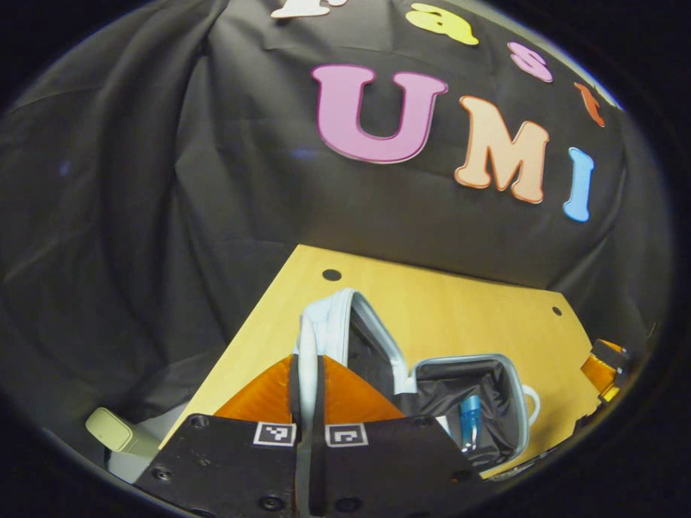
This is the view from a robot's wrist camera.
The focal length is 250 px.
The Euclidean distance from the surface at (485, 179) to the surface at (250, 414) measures 69.8 centimetres.
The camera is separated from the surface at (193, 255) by 66.0 centimetres.
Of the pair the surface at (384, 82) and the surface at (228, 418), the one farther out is the surface at (384, 82).
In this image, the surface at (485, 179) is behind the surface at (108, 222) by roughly 18.1 centimetres.
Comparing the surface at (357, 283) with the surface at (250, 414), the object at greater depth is the surface at (357, 283).
